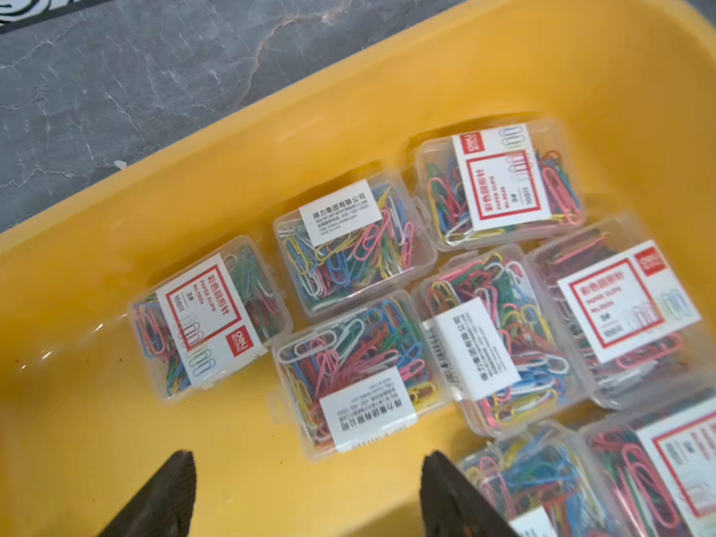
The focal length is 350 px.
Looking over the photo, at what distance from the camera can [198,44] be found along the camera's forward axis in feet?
0.697

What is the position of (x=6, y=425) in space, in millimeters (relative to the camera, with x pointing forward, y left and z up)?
(148, 173, -72)

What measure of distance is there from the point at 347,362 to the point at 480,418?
0.060 m

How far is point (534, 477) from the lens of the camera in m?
0.152

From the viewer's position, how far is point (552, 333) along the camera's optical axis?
16.2 cm

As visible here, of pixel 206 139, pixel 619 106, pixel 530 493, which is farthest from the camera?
pixel 619 106

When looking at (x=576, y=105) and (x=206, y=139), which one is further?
(x=576, y=105)

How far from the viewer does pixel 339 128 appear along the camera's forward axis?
5.93 inches

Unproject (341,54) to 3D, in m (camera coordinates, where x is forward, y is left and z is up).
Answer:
(0.215, 0.011, 0.125)

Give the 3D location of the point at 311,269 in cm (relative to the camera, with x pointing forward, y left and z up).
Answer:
(16.2, 2.3, 0.0)

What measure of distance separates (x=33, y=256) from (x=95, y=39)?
175 millimetres

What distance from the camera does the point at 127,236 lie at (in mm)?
137

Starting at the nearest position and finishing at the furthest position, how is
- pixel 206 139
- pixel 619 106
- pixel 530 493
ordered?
pixel 206 139 → pixel 530 493 → pixel 619 106

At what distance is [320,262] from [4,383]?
0.167 metres

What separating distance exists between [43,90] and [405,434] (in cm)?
29.5

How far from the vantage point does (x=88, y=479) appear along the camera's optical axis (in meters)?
0.155

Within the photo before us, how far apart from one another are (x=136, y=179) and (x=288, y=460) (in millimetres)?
135

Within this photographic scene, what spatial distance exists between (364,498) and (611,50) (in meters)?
0.209

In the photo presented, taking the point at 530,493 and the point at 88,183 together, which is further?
the point at 88,183

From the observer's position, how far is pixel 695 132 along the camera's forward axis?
155mm

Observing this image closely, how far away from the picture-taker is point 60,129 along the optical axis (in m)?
0.196

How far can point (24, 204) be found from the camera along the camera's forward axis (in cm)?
18.6
